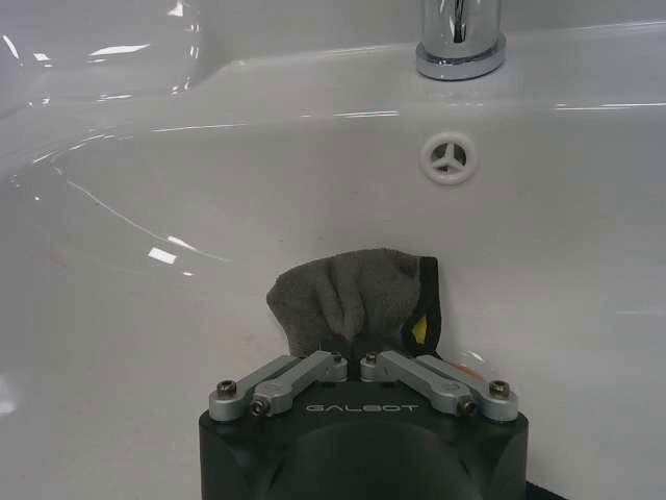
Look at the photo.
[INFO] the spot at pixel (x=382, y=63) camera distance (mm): 243
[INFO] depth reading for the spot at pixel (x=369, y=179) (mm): 233
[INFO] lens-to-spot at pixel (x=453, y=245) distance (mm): 234
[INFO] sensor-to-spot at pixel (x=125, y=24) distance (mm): 291
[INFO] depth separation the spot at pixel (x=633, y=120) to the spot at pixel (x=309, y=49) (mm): 86
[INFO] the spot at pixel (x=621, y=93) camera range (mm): 188
